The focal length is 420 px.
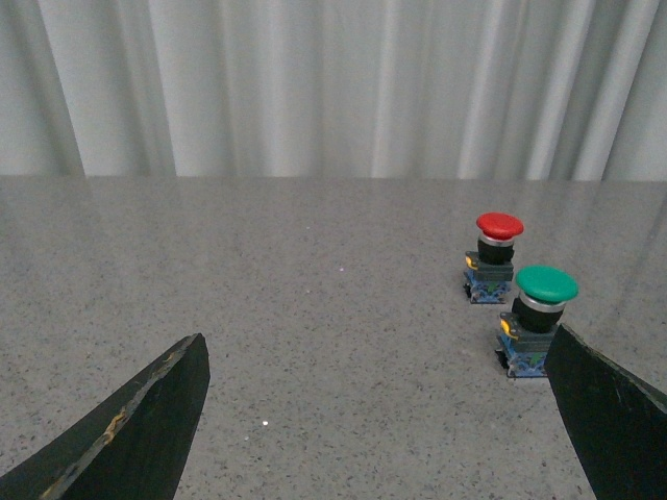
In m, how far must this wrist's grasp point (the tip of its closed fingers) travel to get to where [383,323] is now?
0.254

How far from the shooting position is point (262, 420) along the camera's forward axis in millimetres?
264

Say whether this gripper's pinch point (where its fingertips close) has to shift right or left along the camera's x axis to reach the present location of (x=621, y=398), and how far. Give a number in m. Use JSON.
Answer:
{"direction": "right", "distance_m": 0.045}

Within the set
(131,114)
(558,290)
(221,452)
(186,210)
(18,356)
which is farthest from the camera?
(131,114)

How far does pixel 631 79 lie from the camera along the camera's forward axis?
60.2 cm

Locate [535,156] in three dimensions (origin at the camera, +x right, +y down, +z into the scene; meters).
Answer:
(0.326, -0.160, 0.667)

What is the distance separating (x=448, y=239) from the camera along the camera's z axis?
1.603 ft

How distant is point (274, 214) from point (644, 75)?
578mm

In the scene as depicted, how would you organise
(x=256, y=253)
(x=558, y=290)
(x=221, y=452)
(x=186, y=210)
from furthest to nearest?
1. (x=186, y=210)
2. (x=256, y=253)
3. (x=558, y=290)
4. (x=221, y=452)

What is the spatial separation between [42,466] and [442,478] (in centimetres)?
22.0

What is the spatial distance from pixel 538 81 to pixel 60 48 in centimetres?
69.4

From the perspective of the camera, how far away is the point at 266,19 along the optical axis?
57.3 centimetres

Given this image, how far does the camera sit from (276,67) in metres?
0.596

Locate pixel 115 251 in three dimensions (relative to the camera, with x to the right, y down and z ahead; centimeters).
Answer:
(-24.0, -0.5, 45.6)

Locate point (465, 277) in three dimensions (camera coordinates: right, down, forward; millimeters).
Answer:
(123, 20, 386)

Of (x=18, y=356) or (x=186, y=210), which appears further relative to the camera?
(x=186, y=210)

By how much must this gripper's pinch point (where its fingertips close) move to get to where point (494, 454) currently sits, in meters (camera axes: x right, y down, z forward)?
(0.086, 0.096, 0.142)

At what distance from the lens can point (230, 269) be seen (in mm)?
426

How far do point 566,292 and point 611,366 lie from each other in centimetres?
19.9

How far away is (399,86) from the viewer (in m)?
0.615

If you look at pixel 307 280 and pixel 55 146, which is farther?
pixel 55 146

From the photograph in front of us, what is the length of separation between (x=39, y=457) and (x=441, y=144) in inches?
26.80

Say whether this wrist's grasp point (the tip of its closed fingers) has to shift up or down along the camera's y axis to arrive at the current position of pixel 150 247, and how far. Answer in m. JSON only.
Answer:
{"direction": "up", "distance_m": 0.031}

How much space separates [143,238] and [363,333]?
30.1 cm

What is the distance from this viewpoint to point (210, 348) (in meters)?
0.322

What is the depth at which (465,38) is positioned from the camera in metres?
0.597
